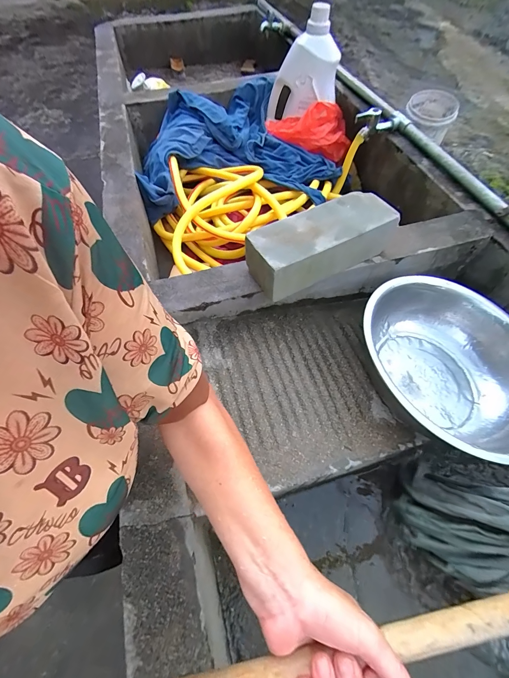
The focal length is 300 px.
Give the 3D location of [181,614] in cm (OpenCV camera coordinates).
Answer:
(-7.6, 28.6, 30.8)

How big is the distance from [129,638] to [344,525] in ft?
1.094

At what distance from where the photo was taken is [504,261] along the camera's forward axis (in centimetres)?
59.0

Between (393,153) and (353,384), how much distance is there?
2.212 ft

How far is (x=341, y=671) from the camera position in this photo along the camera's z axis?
0.221 m

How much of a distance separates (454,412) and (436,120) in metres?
2.428

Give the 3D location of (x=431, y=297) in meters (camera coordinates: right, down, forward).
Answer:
(0.339, -0.079, 0.571)

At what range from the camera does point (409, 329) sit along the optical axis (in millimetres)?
584

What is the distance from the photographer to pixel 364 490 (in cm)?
51.7

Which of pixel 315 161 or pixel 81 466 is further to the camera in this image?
pixel 315 161

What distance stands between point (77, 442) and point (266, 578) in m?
0.183

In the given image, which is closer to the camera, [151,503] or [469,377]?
[151,503]

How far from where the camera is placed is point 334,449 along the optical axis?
1.443 feet

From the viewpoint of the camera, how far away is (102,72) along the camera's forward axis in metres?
1.093

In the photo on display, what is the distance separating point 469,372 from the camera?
22.19 inches

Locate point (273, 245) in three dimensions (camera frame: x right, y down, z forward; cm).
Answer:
(3.0, -14.6, 46.6)

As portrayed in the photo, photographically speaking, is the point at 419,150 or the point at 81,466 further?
the point at 419,150

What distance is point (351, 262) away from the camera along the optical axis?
53.4 centimetres

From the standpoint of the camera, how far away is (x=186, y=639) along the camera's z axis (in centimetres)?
29.9

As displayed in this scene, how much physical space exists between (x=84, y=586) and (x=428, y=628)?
4.155 ft

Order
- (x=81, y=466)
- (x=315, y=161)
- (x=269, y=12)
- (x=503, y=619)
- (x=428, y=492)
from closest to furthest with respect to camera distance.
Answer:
(x=81, y=466) < (x=503, y=619) < (x=428, y=492) < (x=315, y=161) < (x=269, y=12)

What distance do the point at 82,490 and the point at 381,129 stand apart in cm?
100.3

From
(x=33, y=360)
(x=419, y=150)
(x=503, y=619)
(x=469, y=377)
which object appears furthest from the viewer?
(x=419, y=150)
